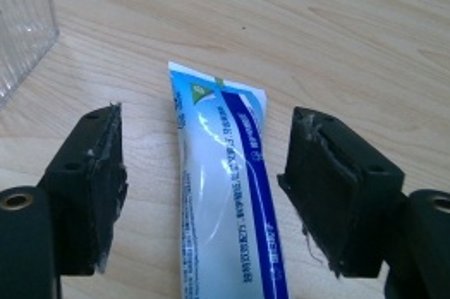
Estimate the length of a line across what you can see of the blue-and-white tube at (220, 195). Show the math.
Physical size ≈ 3.8 cm
Endpoints: (181, 198), (270, 193)
Size in pixels = √((270 - 181)² + (198 - 193)²) = 89 px
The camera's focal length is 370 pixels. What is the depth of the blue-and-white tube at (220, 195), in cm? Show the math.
Distance from the camera = focal length · physical size / size in pixels = 370 · 3.8 / 89 = 15.8 cm
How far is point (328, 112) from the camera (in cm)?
21.5
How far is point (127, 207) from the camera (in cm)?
18.1
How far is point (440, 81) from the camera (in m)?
0.231
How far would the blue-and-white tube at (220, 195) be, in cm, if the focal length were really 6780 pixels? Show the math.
Distance from the camera = focal length · physical size / size in pixels = 6780 · 3.8 / 89 = 289.5 cm
